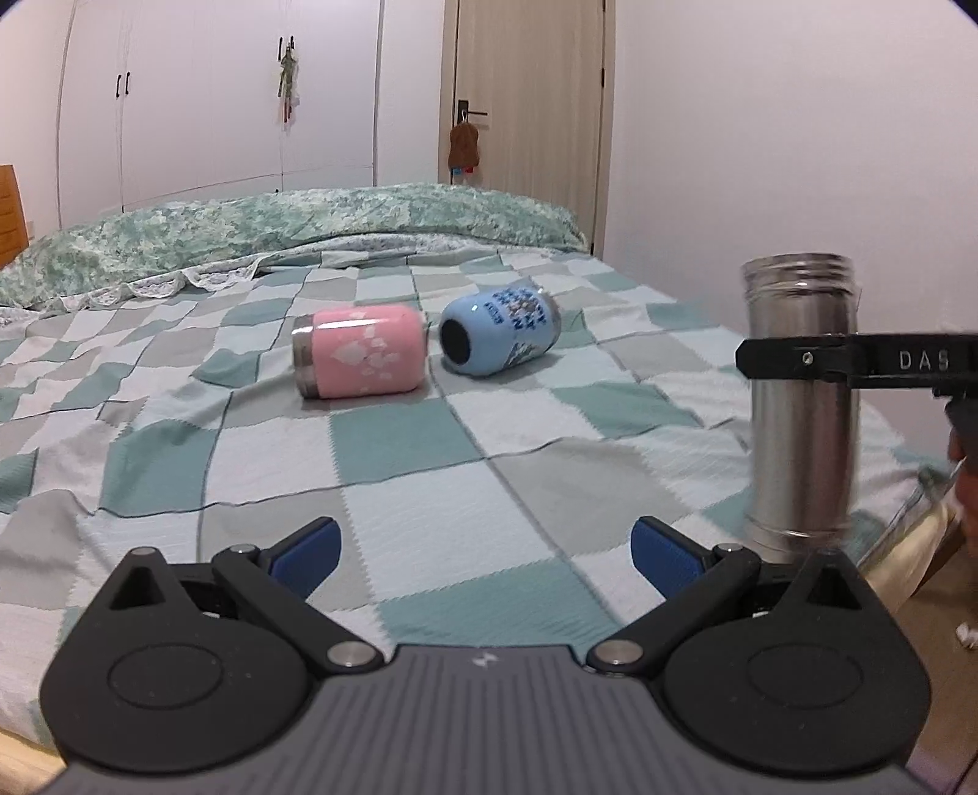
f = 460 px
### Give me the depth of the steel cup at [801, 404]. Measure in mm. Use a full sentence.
From the viewpoint of this photo, the steel cup at [801, 404] is 164 mm away.

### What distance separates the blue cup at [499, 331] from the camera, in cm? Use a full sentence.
The z-distance from the camera to the blue cup at [499, 331] is 43.0 cm.

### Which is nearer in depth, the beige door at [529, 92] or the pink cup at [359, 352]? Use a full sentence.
Measured from the camera, the closer of the beige door at [529, 92] and the pink cup at [359, 352] is the pink cup.

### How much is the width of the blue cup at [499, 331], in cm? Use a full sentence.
To grasp the blue cup at [499, 331], the gripper must open about 8.1 cm.

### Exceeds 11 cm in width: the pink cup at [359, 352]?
no

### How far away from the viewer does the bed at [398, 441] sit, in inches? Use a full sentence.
The distance from the camera to the bed at [398, 441] is 13.4 in.

